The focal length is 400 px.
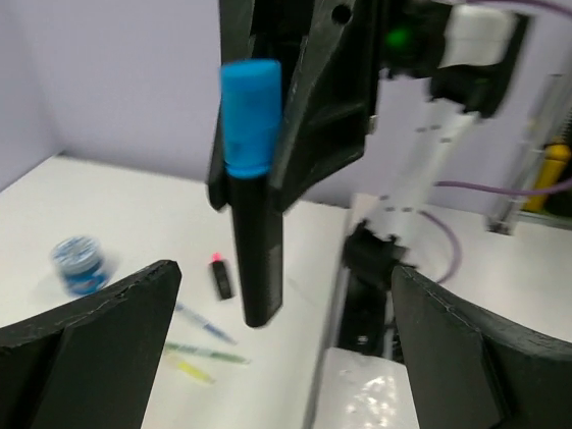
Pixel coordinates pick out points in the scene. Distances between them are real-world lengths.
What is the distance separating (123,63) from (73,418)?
2.770 feet

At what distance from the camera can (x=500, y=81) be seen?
44.0 cm

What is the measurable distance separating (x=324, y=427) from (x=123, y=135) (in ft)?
2.428

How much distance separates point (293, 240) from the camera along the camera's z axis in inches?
29.44

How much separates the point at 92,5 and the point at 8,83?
23.5 centimetres

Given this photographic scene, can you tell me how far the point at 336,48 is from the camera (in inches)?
5.82

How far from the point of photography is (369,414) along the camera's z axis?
49.0 centimetres

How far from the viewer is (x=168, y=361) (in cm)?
54.1

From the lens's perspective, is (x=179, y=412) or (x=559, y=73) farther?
(x=559, y=73)

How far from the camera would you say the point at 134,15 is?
0.743 meters

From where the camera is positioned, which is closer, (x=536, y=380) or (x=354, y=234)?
(x=536, y=380)

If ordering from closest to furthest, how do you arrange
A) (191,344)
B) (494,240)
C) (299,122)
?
(299,122), (191,344), (494,240)

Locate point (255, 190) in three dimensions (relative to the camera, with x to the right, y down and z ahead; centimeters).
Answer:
(-1.0, -0.8, 13.9)

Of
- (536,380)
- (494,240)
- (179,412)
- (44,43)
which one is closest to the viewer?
(536,380)

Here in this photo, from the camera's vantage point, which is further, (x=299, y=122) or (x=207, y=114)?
(x=207, y=114)

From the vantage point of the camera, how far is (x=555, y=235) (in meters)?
0.784

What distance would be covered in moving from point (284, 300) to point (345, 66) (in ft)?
1.645

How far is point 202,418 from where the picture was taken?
484mm

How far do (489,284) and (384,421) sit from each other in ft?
1.087

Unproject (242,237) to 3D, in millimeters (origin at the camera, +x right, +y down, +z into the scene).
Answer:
(-16, 9, 150)

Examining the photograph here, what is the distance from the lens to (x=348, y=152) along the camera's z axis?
0.190 meters

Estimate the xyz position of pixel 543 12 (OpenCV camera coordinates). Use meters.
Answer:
(0.381, -0.298, 0.584)

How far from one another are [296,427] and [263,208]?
0.428m
